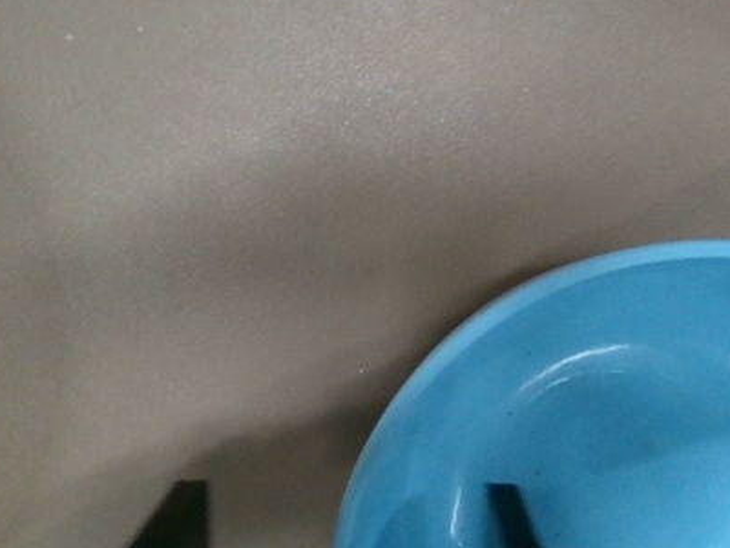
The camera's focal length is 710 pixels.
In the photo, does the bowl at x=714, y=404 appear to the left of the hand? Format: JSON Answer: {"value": false}
